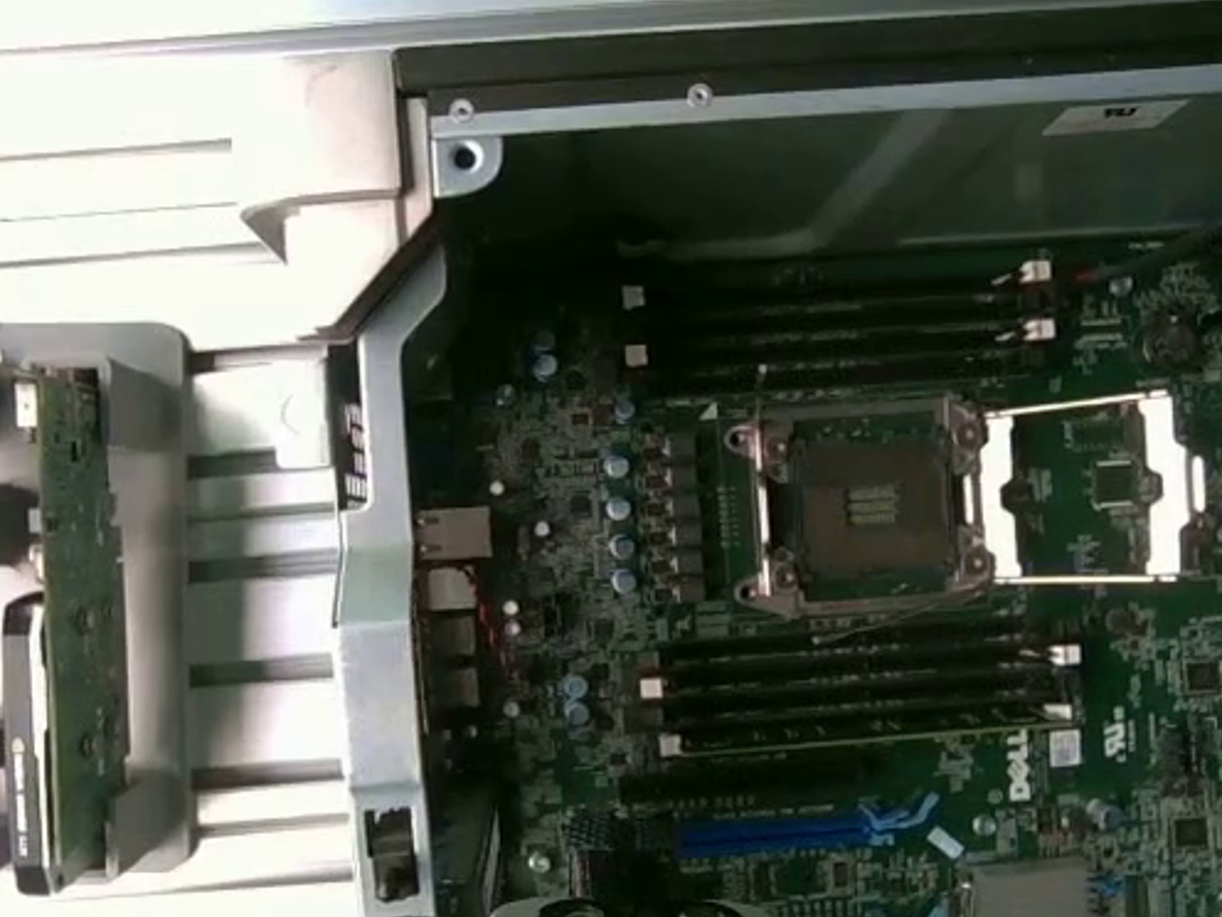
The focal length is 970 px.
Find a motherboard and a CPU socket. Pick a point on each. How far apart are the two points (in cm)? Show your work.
Motherboard: at (833, 602), depth ≈ 35.1 cm
CPU socket: at (868, 486), depth ≈ 35.1 cm
Gap in the image plane ≈ 4.4 cm
Depth gap = 35.1 − 35.1 = 0.0 cm
Total distance = √(gap in the image plane² + depth gap²) = √(4.4² + 0.0²) = 4.4 cm
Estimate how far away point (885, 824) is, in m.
0.35
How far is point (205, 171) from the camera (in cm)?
36.7
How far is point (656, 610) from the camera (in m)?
0.35
